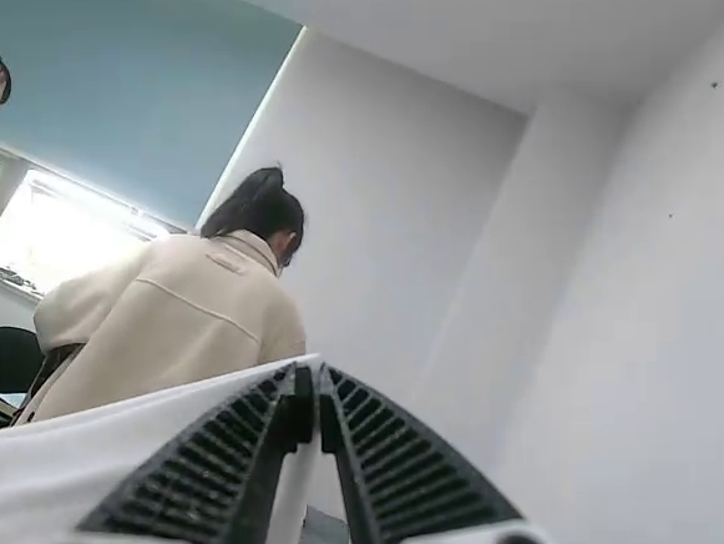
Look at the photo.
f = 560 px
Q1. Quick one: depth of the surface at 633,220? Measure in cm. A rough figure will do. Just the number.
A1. 156

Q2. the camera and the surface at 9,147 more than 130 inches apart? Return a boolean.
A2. False

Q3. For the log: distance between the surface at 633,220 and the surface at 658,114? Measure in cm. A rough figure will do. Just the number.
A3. 40

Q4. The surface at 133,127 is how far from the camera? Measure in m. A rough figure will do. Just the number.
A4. 2.24

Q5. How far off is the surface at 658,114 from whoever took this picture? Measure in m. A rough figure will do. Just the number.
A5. 1.73

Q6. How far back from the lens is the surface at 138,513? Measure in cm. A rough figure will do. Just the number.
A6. 8

